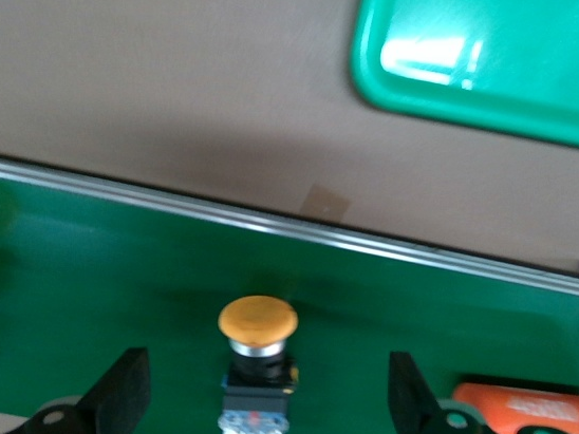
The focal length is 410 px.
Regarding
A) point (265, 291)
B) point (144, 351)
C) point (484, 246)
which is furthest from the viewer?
point (484, 246)

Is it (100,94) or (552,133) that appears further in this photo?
(100,94)

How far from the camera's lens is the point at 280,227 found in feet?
0.73

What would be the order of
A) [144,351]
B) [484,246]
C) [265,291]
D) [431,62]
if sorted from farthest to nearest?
[484,246], [431,62], [265,291], [144,351]

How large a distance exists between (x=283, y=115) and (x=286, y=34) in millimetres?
49

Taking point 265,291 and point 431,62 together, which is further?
point 431,62

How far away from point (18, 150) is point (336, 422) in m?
0.27

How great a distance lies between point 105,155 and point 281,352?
17.5 cm

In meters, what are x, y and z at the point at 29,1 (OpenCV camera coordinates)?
(-0.160, -0.133, 0.252)

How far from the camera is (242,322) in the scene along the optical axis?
8.46 inches

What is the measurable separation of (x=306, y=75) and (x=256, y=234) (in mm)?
111

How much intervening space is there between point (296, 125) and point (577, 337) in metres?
0.21

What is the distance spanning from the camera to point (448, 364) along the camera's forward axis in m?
0.23

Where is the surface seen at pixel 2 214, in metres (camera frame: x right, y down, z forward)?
(-0.151, -0.001, 0.217)

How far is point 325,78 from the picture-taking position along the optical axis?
0.26 meters

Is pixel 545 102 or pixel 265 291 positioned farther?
pixel 545 102

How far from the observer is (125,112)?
10.58 inches

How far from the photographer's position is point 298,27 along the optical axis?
25.0cm

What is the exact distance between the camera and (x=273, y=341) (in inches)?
8.41

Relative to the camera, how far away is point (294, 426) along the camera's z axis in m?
0.25

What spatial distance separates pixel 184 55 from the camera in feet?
0.84

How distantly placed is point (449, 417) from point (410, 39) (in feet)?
0.72

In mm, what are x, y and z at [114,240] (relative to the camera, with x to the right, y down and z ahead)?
(-93, 12, 219)
